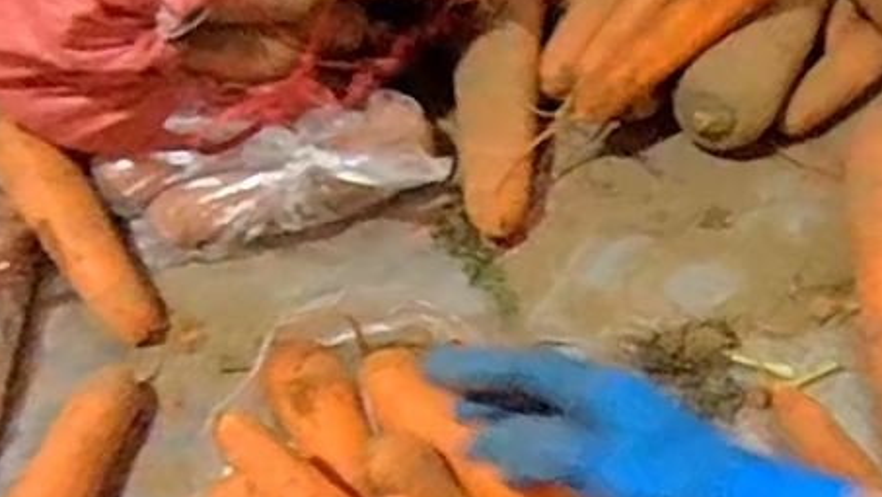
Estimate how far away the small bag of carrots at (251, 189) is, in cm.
67.5
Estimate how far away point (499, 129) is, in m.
0.677
